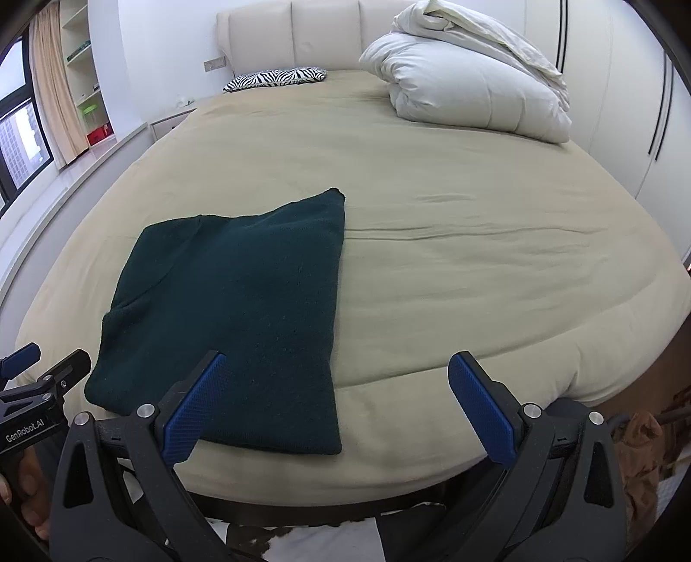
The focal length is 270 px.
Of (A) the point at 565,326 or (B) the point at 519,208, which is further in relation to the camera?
(B) the point at 519,208

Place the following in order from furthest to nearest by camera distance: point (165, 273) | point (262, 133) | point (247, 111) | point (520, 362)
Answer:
point (247, 111), point (262, 133), point (165, 273), point (520, 362)

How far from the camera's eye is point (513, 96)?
0.431 m

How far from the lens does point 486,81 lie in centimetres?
42.5

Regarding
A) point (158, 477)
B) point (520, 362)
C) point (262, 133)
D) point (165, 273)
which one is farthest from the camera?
point (262, 133)

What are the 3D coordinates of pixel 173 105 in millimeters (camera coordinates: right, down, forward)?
(-1293, -1416, 1463)

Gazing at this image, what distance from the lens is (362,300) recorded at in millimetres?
244

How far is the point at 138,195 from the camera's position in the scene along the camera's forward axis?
407 mm

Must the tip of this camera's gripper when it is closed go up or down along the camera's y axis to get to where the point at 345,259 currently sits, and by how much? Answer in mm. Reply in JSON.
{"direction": "up", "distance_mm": 63}

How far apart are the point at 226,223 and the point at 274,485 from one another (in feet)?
0.947

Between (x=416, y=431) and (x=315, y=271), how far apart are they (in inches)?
6.63

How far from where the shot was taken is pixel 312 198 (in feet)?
1.096

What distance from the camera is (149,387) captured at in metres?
0.177

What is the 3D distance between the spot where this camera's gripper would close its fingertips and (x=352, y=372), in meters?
0.080

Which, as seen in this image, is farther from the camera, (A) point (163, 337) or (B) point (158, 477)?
(A) point (163, 337)

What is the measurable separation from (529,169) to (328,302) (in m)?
0.532

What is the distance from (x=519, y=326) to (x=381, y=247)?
16.9cm

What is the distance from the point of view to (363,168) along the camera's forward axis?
0.404 metres

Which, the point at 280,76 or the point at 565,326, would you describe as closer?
the point at 565,326

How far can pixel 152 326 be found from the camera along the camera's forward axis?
21.7 centimetres

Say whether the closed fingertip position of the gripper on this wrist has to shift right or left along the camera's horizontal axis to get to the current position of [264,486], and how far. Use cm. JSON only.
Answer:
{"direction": "left", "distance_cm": 5.3}

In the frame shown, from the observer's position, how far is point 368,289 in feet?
0.827

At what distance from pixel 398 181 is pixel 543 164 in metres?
0.432

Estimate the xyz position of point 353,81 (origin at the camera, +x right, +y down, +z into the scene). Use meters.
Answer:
(0.076, -1.033, 1.073)

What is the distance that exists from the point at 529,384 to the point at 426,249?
0.584 ft

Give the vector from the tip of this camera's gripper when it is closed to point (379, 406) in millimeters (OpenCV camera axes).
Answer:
(30, 53, 54)

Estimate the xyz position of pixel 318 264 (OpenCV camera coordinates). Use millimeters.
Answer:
(-20, -21, 263)
